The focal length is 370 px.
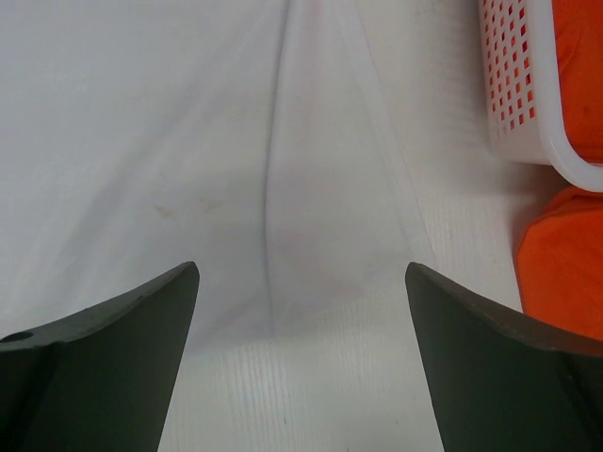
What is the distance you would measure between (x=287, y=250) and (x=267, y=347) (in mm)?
77

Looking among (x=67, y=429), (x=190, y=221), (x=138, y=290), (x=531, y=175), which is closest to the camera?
(x=67, y=429)

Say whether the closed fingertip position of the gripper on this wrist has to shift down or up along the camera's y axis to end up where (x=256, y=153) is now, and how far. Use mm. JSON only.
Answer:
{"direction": "up", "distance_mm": 77}

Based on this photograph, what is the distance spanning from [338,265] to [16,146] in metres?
0.257

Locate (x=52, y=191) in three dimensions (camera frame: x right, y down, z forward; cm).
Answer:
(-18.6, -2.9, 27.0)

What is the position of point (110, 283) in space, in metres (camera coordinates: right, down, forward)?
(-0.143, 0.040, 0.272)

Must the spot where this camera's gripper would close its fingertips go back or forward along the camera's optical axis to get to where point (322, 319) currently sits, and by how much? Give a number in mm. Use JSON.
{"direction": "forward", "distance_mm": 140}

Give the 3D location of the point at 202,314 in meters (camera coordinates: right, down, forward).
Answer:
(-0.076, 0.064, 0.279)

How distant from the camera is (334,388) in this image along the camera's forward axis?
0.950 ft

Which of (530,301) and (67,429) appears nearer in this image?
(67,429)

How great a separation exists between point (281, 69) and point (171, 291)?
225mm

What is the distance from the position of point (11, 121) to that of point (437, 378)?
0.326 metres

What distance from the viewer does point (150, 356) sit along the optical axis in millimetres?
105

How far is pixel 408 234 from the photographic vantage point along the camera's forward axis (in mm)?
298

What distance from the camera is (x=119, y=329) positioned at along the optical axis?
87 millimetres

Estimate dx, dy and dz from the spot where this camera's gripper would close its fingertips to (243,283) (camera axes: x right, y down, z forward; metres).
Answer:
(-0.044, 0.023, 0.133)

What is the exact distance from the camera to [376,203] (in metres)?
0.295

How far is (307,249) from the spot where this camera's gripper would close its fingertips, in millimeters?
139

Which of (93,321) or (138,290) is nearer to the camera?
(93,321)

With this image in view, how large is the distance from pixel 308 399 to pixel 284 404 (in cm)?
1.9

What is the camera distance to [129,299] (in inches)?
4.01

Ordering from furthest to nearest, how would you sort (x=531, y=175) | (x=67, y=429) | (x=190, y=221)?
(x=531, y=175) → (x=190, y=221) → (x=67, y=429)

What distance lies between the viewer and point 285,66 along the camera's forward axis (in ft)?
0.949

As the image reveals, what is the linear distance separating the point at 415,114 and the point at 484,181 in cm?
8.0

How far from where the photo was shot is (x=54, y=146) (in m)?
0.271

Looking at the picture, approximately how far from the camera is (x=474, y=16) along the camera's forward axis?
30.7 centimetres

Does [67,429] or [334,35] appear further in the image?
[334,35]
